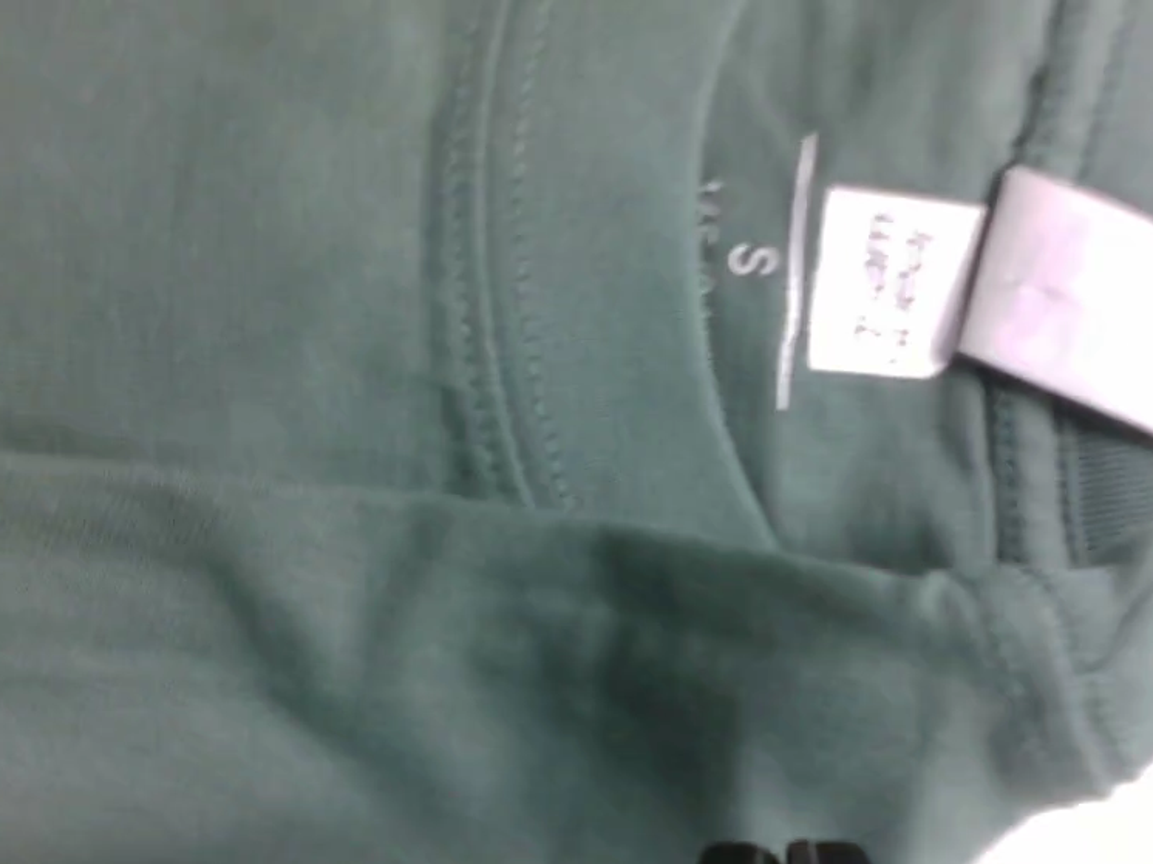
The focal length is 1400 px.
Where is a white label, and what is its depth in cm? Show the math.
Pixel: (897, 241)
Edge pixels: (880, 374), (905, 195)
Apparent size = sqrt((905 - 880)^2 + (374 - 195)^2) = 181 px
Real size ≈ 2.1 cm
Distance from the camera = focal length * real size / apparent size = 1400 * 2.1 / 181 = 16.2 cm
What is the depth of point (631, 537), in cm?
15.2
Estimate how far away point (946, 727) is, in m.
0.155
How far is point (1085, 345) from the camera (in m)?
0.166
